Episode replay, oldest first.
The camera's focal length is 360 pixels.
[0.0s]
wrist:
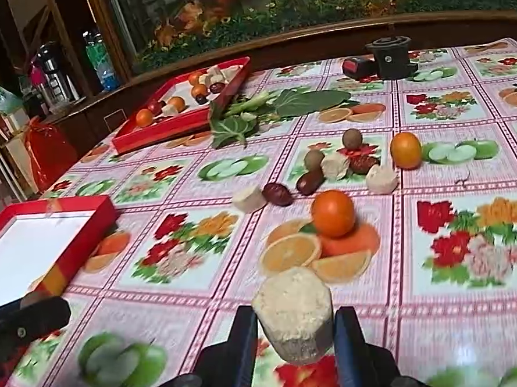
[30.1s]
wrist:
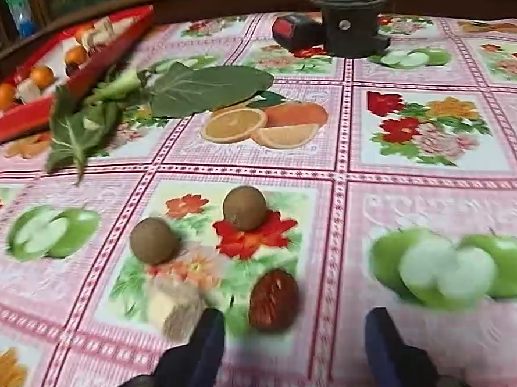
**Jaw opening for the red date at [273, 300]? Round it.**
2 centimetres

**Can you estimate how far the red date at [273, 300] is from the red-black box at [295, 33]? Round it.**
30 centimetres

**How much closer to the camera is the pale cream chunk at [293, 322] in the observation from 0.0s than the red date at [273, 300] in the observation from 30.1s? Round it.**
3 centimetres

